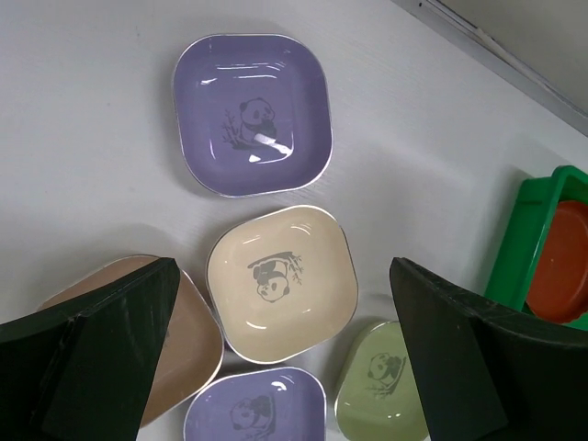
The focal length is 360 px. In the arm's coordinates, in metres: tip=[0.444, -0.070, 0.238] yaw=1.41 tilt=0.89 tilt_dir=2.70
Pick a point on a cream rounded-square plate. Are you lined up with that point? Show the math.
Cream rounded-square plate: at (282, 282)
Spot straight below the gripper: (222, 234)
Error right in the image ~ 0.066 m
Error up in the image ~ -0.054 m
Image right, in the arm's axes = (cos(yaw), sin(yaw)) = (cos(1.41), sin(1.41)) = (0.160, 0.987)
Image up, in the arm's axes = (-sin(yaw), cos(yaw)) = (-0.987, 0.160)
Move = error right * image right + error up * image up = 0.066 * (0.160, 0.987) + (-0.054) * (-0.987, 0.160) = (0.064, 0.057) m
Target = tip + move = (0.444, -0.070) + (0.064, 0.057) = (0.508, -0.013) m
Distance to move = sqrt(0.064**2 + 0.057**2) = 0.086 m
Lined up (within 0.02 m)? 0.086 >= 0.02, so no
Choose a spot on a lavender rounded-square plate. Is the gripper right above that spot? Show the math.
Lavender rounded-square plate: at (250, 92)
Spot straight below the gripper: (222, 234)
Error right in the image ~ 0.031 m
Error up in the image ~ 0.138 m
Image right, in the arm's axes = (cos(yaw), sin(yaw)) = (cos(1.41), sin(1.41)) = (0.160, 0.987)
Image up, in the arm's axes = (-sin(yaw), cos(yaw)) = (-0.987, 0.160)
Move = error right * image right + error up * image up = 0.031 * (0.160, 0.987) + 0.138 * (-0.987, 0.160) = (-0.131, 0.053) m
Target = tip + move = (0.444, -0.070) + (-0.131, 0.053) = (0.313, -0.017) m
Distance to move = sqrt((-0.131)**2 + 0.053**2) = 0.141 m
Lined up (within 0.02 m)? 0.141 >= 0.02, so no
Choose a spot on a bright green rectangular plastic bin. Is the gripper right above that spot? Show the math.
Bright green rectangular plastic bin: at (539, 195)
Spot straight below the gripper: (222, 234)
Error right in the image ~ 0.384 m
Error up in the image ~ 0.039 m
Image right, in the arm's axes = (cos(yaw), sin(yaw)) = (cos(1.41), sin(1.41)) = (0.160, 0.987)
Image up, in the arm's axes = (-sin(yaw), cos(yaw)) = (-0.987, 0.160)
Move = error right * image right + error up * image up = 0.384 * (0.160, 0.987) + 0.039 * (-0.987, 0.160) = (0.023, 0.385) m
Target = tip + move = (0.444, -0.070) + (0.023, 0.385) = (0.467, 0.315) m
Distance to move = sqrt(0.023**2 + 0.385**2) = 0.386 m
Lined up (within 0.02 m)? 0.386 >= 0.02, so no
